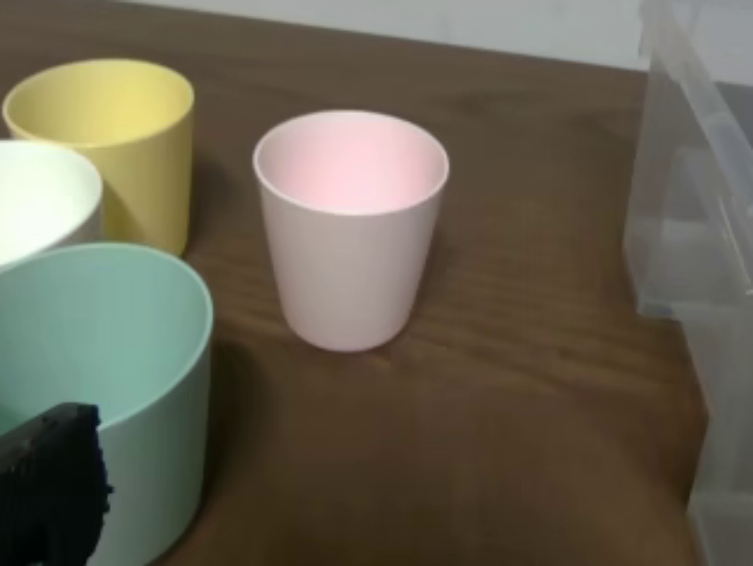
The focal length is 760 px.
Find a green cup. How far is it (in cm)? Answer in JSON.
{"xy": [80, 328], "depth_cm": 25.4}
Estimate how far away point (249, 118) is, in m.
0.495
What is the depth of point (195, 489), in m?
0.253
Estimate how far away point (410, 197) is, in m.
0.329
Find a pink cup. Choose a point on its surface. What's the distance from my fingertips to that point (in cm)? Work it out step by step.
Where the fingertips would meet: at (444, 439), depth ≈ 9.5 cm
Pink cup: at (349, 167), depth ≈ 34.2 cm
Ahead = object depth − fingertip depth = 34.2 − 9.5 = 24.7 cm
Right of the fingertips ≈ -4.5 cm
Down from the fingertips ≈ -3.5 cm
Distance = √(ahead² + right² + down²) = √(24.7² + (-4.5)² + (-3.5)²) = 25.3 cm
